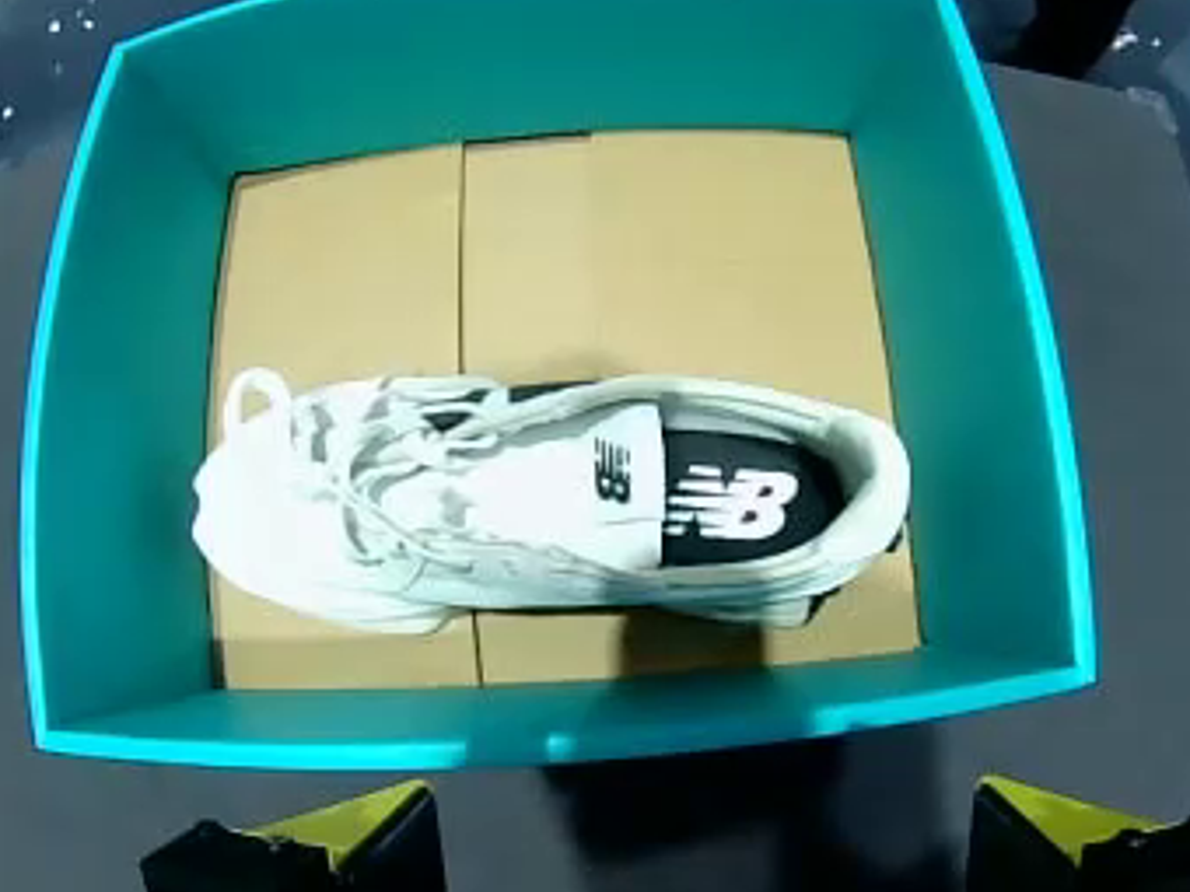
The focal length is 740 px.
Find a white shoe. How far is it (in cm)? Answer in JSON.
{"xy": [551, 494], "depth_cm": 24.0}
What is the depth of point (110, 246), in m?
0.226
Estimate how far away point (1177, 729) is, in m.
0.375
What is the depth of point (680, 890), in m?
0.333
